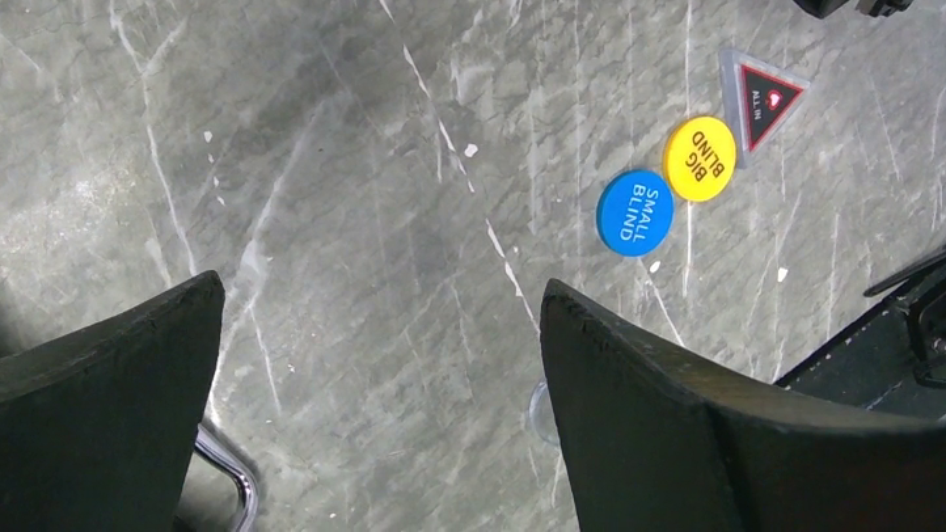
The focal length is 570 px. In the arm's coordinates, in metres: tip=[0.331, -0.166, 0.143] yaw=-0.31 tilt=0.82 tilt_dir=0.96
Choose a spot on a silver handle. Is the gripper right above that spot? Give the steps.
Silver handle: pixel (246, 486)
Where the gripper would land: (309, 226)
Offset right in the image ~ -0.032 m
Offset up in the image ~ -0.128 m
Image right, in the arm's axes = (cos(yaw), sin(yaw)) = (cos(-0.31), sin(-0.31)) = (0.952, -0.305)
Image up, in the arm's axes = (-sin(yaw), cos(yaw)) = (0.305, 0.952)
Move = offset right * image right + offset up * image up = -0.032 * (0.952, -0.305) + (-0.128) * (0.305, 0.952) = (-0.070, -0.112) m
Target = tip + move = (0.331, -0.166) + (-0.070, -0.112) = (0.261, -0.278) m
Length of the move = sqrt((-0.070)**2 + (-0.112)**2) = 0.132 m
Lined up (within 0.02 m)? 0.132 >= 0.02, so no
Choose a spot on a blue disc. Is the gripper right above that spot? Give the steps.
Blue disc: pixel (636, 211)
Where the gripper would land: (309, 226)
Offset right in the image ~ 0.185 m
Offset up in the image ~ 0.004 m
Image right, in the arm's axes = (cos(yaw), sin(yaw)) = (cos(-0.31), sin(-0.31)) = (0.952, -0.305)
Image up, in the arm's axes = (-sin(yaw), cos(yaw)) = (0.305, 0.952)
Move = offset right * image right + offset up * image up = 0.185 * (0.952, -0.305) + 0.004 * (0.305, 0.952) = (0.177, -0.053) m
Target = tip + move = (0.331, -0.166) + (0.177, -0.053) = (0.508, -0.219) m
Length of the move = sqrt(0.177**2 + (-0.053)**2) = 0.185 m
Lined up (within 0.02 m)? 0.185 >= 0.02, so no
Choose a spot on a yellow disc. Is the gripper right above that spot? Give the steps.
Yellow disc: pixel (700, 156)
Where the gripper would land: (309, 226)
Offset right in the image ~ 0.227 m
Offset up in the image ~ 0.035 m
Image right, in the arm's axes = (cos(yaw), sin(yaw)) = (cos(-0.31), sin(-0.31)) = (0.952, -0.305)
Image up, in the arm's axes = (-sin(yaw), cos(yaw)) = (0.305, 0.952)
Move = offset right * image right + offset up * image up = 0.227 * (0.952, -0.305) + 0.035 * (0.305, 0.952) = (0.227, -0.036) m
Target = tip + move = (0.331, -0.166) + (0.227, -0.036) = (0.558, -0.202) m
Length of the move = sqrt(0.227**2 + (-0.036)**2) = 0.230 m
Lined up (within 0.02 m)? 0.230 >= 0.02, so no
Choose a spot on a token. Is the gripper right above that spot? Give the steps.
Token: pixel (763, 101)
Where the gripper would land: (309, 226)
Offset right in the image ~ 0.266 m
Offset up in the image ~ 0.068 m
Image right, in the arm's axes = (cos(yaw), sin(yaw)) = (cos(-0.31), sin(-0.31)) = (0.952, -0.305)
Image up, in the arm's axes = (-sin(yaw), cos(yaw)) = (0.305, 0.952)
Move = offset right * image right + offset up * image up = 0.266 * (0.952, -0.305) + 0.068 * (0.305, 0.952) = (0.274, -0.016) m
Target = tip + move = (0.331, -0.166) + (0.274, -0.016) = (0.605, -0.182) m
Length of the move = sqrt(0.274**2 + (-0.016)**2) = 0.274 m
Lined up (within 0.02 m)? 0.274 >= 0.02, so no
